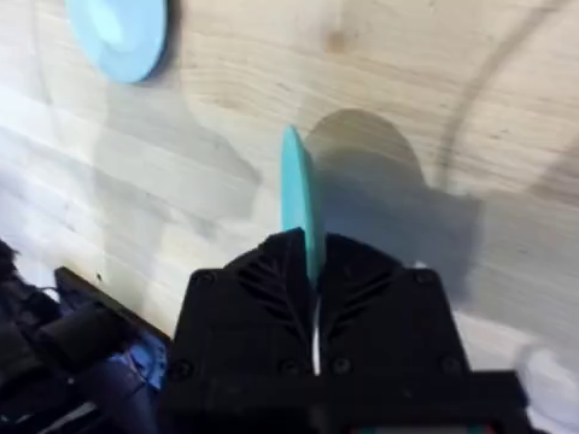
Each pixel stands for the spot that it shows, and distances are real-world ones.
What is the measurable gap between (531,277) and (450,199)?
0.054 metres

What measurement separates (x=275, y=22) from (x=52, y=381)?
39.3cm

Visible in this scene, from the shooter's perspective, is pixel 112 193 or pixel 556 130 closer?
pixel 556 130

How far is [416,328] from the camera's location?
125 millimetres

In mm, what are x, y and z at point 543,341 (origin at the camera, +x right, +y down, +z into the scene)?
(129, 63, 218)

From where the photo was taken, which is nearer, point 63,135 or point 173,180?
point 173,180

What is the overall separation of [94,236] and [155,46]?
0.241 meters

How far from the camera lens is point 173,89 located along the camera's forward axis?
32.2cm

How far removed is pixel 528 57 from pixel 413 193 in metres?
0.084

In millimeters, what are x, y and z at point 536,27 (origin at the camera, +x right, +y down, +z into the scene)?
(101, -78, 174)

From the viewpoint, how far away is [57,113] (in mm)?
432

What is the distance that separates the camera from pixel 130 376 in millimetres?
512

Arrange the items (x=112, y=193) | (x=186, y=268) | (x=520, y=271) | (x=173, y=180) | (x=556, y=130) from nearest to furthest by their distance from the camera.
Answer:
(x=556, y=130), (x=520, y=271), (x=173, y=180), (x=186, y=268), (x=112, y=193)

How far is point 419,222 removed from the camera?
23.8 centimetres

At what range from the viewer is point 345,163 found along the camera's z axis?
25.4 centimetres

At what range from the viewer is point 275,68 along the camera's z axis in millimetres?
261

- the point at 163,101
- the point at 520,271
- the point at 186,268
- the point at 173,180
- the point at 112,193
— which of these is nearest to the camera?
the point at 520,271

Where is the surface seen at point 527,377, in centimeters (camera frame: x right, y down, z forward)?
(12.7, 8.6, 23.0)

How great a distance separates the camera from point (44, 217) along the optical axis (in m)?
0.530

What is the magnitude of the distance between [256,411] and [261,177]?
0.211 meters

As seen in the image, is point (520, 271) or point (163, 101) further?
point (163, 101)

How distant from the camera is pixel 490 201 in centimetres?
21.1
